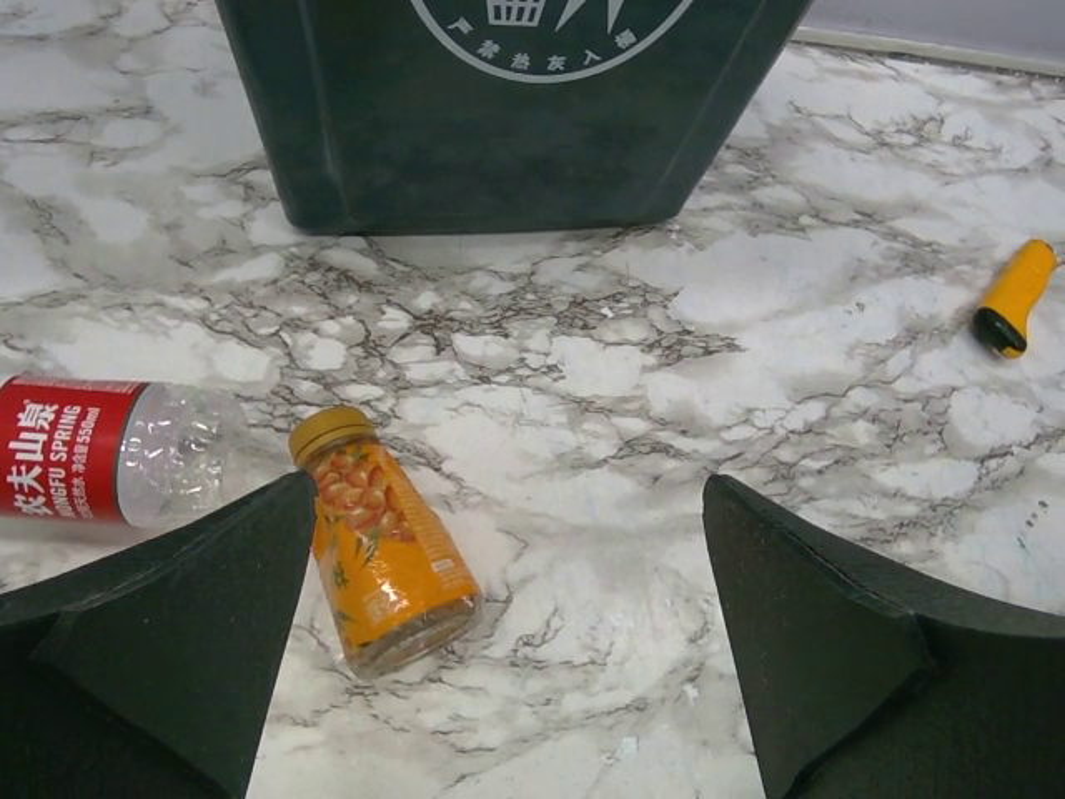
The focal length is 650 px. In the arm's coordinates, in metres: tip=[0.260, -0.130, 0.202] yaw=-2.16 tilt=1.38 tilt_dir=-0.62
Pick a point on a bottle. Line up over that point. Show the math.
Bottle: pixel (94, 450)
Going straight down, the gripper lands at: (461, 610)
Offset right in the picture: about -0.153 m
Offset up in the picture: about 0.056 m
Picture right, in the arm's axes = (cos(yaw), sin(yaw)) = (cos(-2.16), sin(-2.16)) = (-0.556, -0.831)
Picture up, in the arm's axes = (-sin(yaw), cos(yaw)) = (0.831, -0.556)
Move = offset right * picture right + offset up * picture up = -0.153 * (-0.556, -0.831) + 0.056 * (0.831, -0.556) = (0.132, 0.096) m
Target = tip + move = (0.260, -0.130) + (0.132, 0.096) = (0.392, -0.034) m
Distance to move = sqrt(0.132^2 + 0.096^2) = 0.163 m
Lined up before the move (within 0.02 m)? 0.163 >= 0.02, so no
